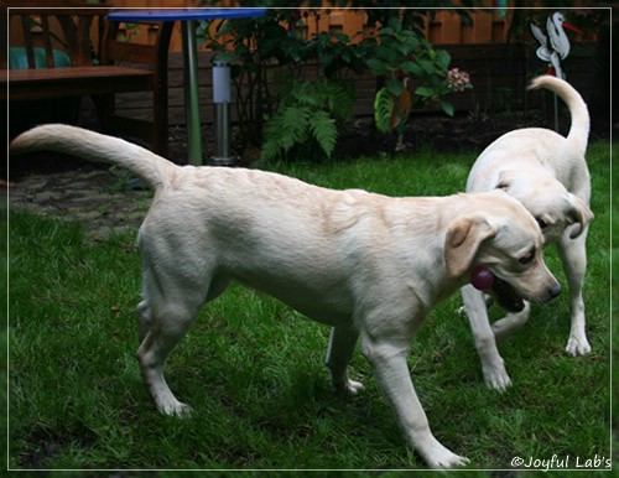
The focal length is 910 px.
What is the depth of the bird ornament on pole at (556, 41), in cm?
352.0
